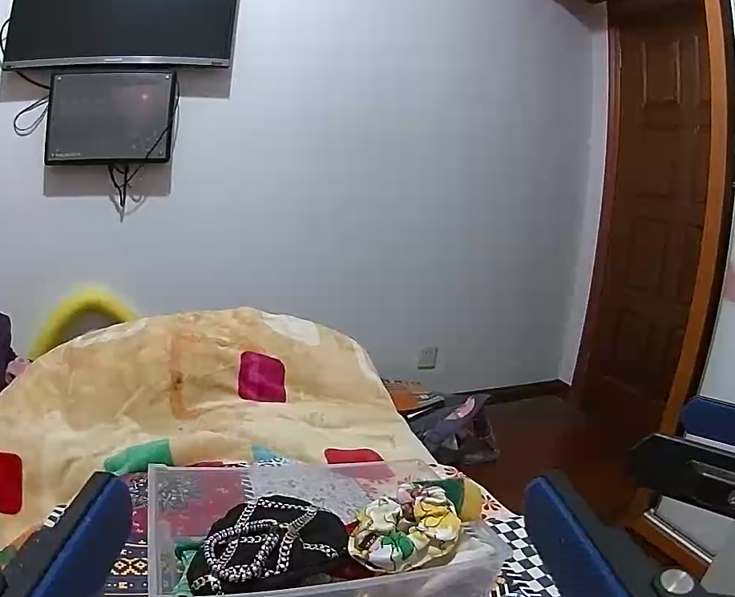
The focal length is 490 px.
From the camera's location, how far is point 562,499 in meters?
0.10

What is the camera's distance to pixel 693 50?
1566mm

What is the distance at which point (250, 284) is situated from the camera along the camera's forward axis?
1638 mm

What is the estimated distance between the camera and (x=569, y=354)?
93.87 inches

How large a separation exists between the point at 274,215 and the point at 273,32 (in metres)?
0.64

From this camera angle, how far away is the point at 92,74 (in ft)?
3.91

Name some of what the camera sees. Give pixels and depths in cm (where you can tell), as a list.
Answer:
- silver chain (261,543)
- floral scrunchie (405,523): 32.4 cm
- beige quilt (185,399): 73.2 cm

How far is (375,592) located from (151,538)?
5.91 inches

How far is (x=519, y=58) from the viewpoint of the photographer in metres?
1.91

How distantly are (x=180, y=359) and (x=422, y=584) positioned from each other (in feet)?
1.96

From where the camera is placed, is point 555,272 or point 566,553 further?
point 555,272

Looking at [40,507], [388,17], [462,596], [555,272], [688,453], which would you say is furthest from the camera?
[555,272]

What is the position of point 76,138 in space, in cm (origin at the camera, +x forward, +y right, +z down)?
(121.5, -84.1, -49.3)

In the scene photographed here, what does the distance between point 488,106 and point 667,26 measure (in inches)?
39.35

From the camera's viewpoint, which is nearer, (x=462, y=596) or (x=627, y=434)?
(x=462, y=596)

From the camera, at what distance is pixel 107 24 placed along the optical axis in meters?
1.17

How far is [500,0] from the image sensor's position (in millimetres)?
1813

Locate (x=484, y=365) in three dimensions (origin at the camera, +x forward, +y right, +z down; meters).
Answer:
(2.184, 0.534, 0.295)
